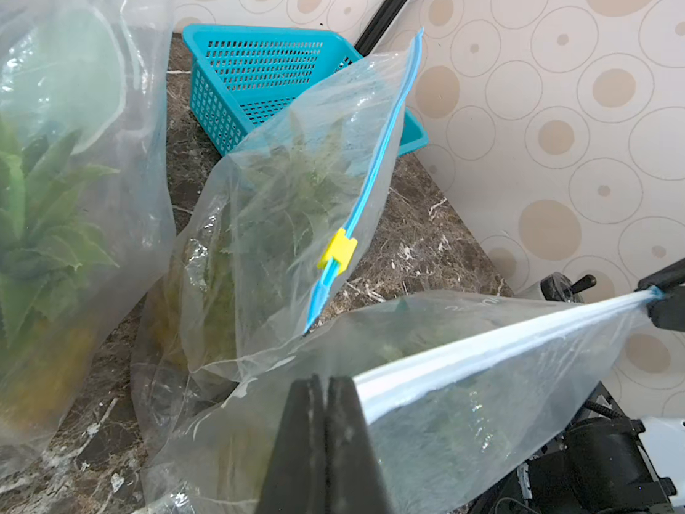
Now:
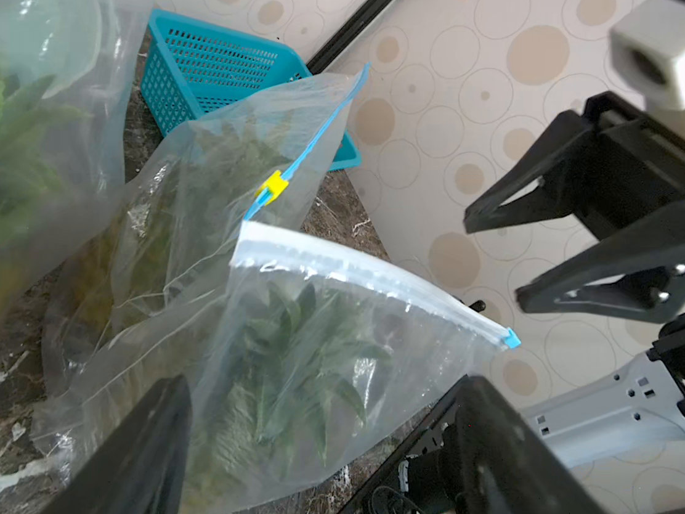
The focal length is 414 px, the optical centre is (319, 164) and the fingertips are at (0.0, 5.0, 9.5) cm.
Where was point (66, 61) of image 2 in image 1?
[92, 108]
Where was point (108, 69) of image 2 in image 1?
[139, 107]
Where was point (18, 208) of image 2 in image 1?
[63, 281]
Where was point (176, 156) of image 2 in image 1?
[224, 196]
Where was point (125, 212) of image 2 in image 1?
[183, 260]
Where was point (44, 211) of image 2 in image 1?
[96, 273]
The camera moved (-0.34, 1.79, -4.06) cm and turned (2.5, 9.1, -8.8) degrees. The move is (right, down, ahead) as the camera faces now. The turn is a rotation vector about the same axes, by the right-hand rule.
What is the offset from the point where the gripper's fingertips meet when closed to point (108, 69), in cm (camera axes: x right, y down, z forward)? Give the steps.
Same point in image 1: (139, 107)
Lens distortion: small
With the camera's turn undone = (139, 107) rotated by (-2.5, -9.1, 8.8) degrees = (67, 87)
Parallax in x = 67 − 108 = -41 px
Pixels from centre = 67 − 319 = -252 px
Depth = (focal length × move right − pixels from centre × move ahead) / parallax = (414 × (-0.34) − (-252) × (-4.06)) / (-41) = (-140.76 − 1023.12) / (-41) = -1163.88 / (-41) = 28.4 cm
Right of the camera ≈ -14.5 cm
Down from the camera ≈ -6.1 cm
From the fingertips = (right, down, depth) − fingertips = (-14.5, -6.1, 28.4) − (0.0, 5.0, 9.5) = (-14.5, -11.1, 18.9) cm
Between the fingers? no
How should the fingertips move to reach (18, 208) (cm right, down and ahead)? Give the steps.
Same point in image 1: (63, 281)
Lens distortion: small
With the camera's turn undone = (63, 281) rotated by (-2.5, -9.1, 8.8) degrees = (-62, 265)
Parallax in x = -62 − 18 = -80 px
Pixels from centre = -62 − 319 = -381 px
Depth = (focal length × move right − pixels from centre × move ahead) / parallax = (414 × (-0.34) − (-381) × (-4.06)) / (-80) = (-140.76 − 1546.86) / (-80) = -1687.62 / (-80) = 21.1 cm
Right of the camera ≈ -15.4 cm
Down from the camera ≈ 2.1 cm
From the fingertips = (right, down, depth) − fingertips = (-15.4, 2.1, 21.1) − (0.0, 5.0, 9.5) = (-15.4, -2.9, 11.6) cm
Between the fingers? no
